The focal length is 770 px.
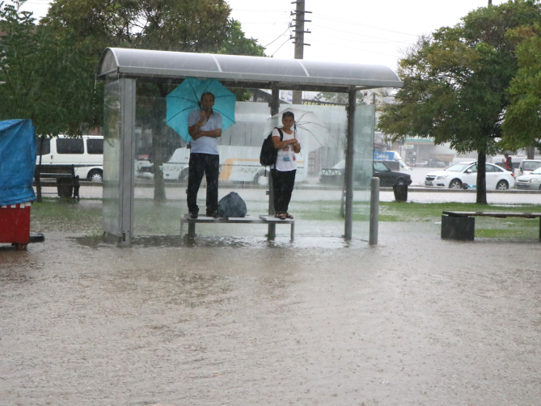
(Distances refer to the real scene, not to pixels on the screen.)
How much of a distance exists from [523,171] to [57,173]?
3192 cm

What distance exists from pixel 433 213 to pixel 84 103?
9.42 m

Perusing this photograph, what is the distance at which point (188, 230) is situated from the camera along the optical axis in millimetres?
12219

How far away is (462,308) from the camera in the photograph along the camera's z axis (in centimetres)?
708

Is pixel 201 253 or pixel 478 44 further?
pixel 478 44

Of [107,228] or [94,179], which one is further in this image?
[94,179]

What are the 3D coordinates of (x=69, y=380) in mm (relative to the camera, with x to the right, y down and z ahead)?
(-1218, 1078, 4709)

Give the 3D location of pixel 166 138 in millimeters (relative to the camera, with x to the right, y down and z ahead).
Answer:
(-1630, -1005, 12092)

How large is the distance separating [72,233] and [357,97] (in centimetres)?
519

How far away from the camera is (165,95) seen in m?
13.7

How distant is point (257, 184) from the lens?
12.7 m

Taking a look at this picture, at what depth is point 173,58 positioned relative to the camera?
10.8 meters

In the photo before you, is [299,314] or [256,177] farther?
[256,177]

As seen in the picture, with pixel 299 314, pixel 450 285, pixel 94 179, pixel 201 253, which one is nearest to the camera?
pixel 299 314

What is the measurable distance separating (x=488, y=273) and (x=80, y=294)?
4812 millimetres

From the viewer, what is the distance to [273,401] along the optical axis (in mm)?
4414

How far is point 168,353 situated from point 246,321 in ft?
3.69

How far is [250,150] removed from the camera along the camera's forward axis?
41.3ft

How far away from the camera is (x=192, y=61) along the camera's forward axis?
10832 mm

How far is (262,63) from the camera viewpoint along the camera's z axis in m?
11.3

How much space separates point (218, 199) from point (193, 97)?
1.67 meters

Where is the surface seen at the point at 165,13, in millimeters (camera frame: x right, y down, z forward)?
(-2858, -5156, 21035)

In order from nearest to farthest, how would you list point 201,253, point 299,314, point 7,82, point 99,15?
1. point 299,314
2. point 201,253
3. point 7,82
4. point 99,15
